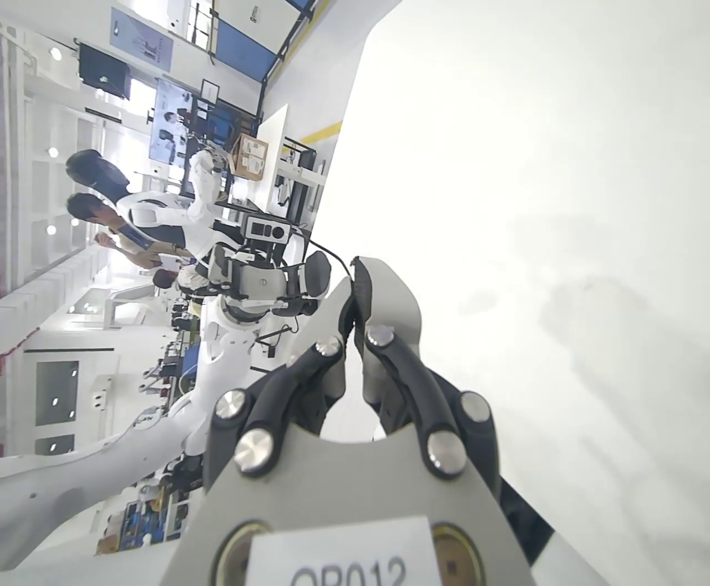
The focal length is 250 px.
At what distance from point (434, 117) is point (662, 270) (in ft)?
1.029

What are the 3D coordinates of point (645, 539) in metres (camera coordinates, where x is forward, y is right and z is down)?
(0.148, 0.167, 0.162)

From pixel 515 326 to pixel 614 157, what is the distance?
0.508ft

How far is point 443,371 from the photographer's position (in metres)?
0.289

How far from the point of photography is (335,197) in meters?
0.579

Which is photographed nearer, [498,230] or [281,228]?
[498,230]

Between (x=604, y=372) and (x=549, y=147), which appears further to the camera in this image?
(x=549, y=147)

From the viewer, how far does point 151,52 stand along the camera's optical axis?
3.432 meters

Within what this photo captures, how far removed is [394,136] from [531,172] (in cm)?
26.0

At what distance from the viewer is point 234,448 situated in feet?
0.199

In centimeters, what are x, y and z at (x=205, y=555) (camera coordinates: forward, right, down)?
(4.6, -3.1, 5.2)

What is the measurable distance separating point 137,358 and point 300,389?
4.860m

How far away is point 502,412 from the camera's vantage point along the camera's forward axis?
0.752 feet

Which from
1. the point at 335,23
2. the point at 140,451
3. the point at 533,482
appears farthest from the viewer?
the point at 335,23

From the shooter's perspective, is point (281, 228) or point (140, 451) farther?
point (140, 451)

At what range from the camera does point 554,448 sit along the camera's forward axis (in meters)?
0.193

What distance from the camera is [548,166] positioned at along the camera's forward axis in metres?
0.230

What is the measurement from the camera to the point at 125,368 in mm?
3408

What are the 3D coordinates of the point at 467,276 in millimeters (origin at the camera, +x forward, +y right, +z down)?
(286, 109, 2)

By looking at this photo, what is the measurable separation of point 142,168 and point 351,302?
16.741 feet

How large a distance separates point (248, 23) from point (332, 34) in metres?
1.775

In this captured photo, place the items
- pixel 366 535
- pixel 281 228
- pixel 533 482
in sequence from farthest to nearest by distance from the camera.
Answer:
pixel 281 228, pixel 533 482, pixel 366 535

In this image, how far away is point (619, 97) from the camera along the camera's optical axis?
0.636 feet
